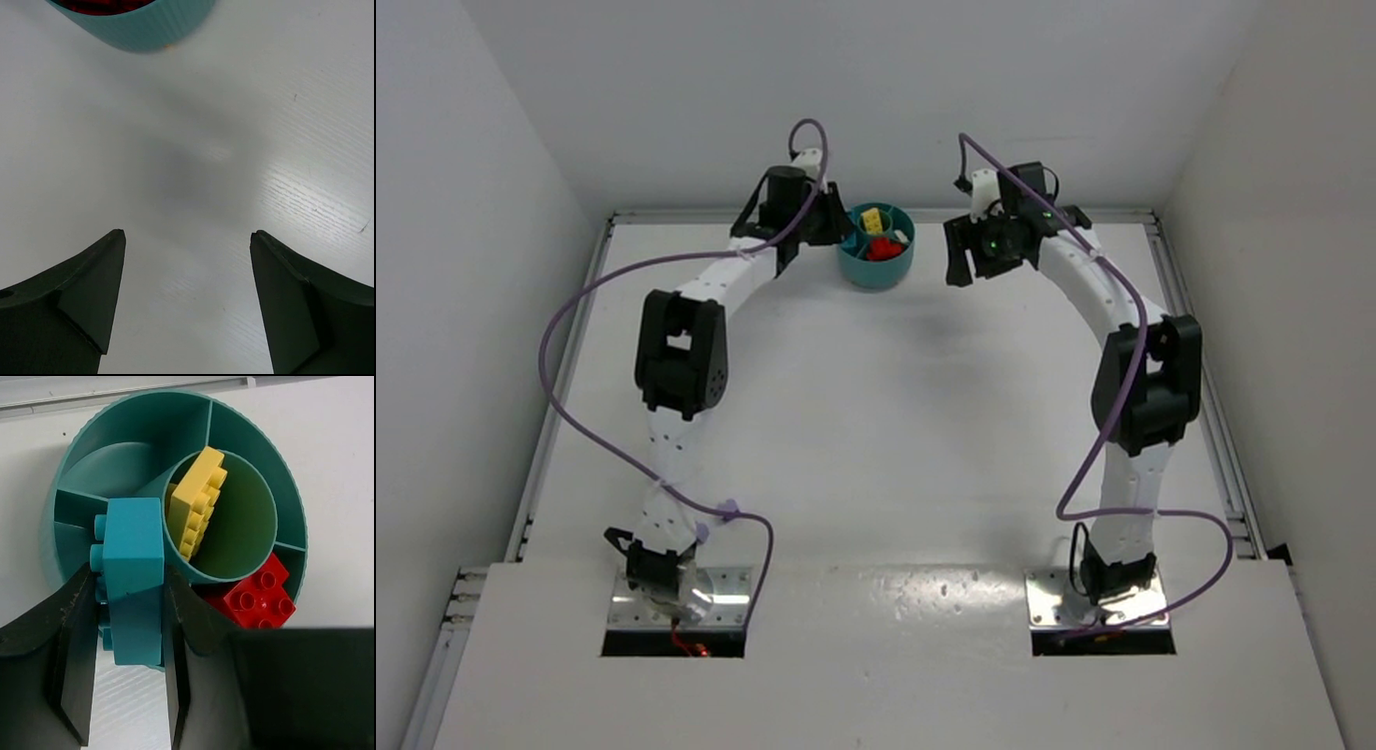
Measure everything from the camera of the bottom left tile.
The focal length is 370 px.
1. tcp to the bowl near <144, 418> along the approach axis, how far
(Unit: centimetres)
It's 10.9 centimetres.
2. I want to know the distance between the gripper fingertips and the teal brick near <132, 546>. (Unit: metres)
Distance is 0.030 metres.
